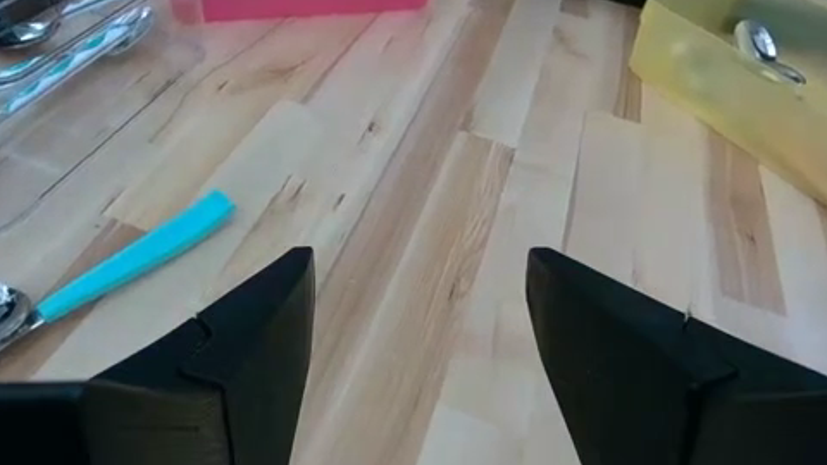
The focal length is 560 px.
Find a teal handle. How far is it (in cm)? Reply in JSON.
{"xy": [202, 219], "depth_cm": 31.4}
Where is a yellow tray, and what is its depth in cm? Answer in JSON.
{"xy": [826, 128], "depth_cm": 37.8}
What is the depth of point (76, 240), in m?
0.308
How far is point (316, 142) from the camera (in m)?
0.386
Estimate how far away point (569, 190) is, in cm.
38.0
